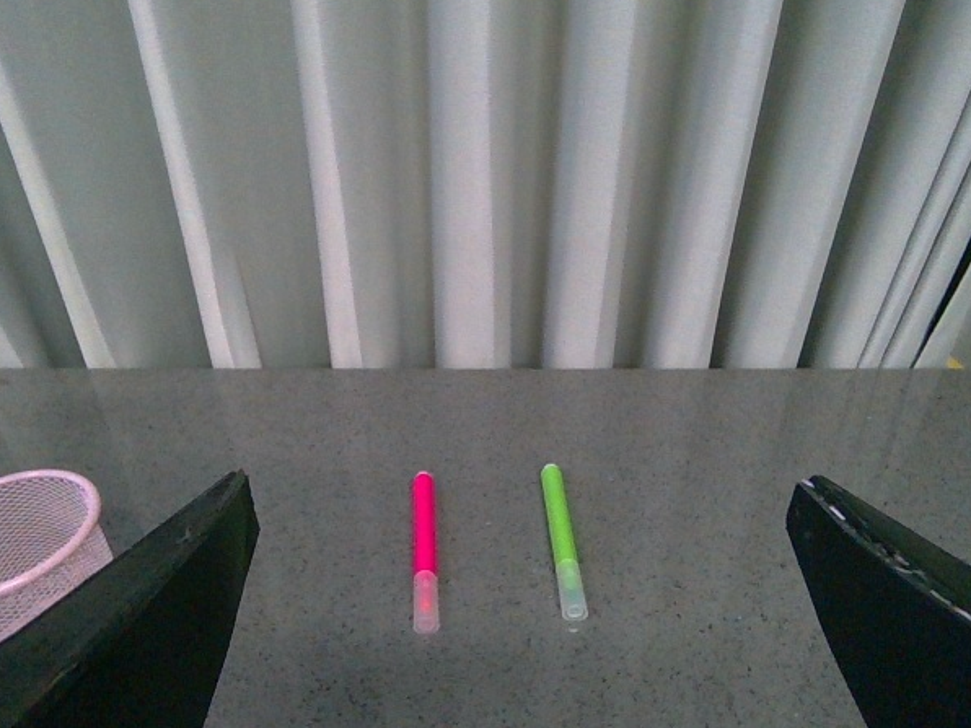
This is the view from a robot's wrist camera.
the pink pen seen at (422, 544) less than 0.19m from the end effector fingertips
No

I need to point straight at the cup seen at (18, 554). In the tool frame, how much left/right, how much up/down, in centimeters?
left by 26 / down by 21

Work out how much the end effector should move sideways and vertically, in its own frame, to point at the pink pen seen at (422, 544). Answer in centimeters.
left by 3 / down by 26

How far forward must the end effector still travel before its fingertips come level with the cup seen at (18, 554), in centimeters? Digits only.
18

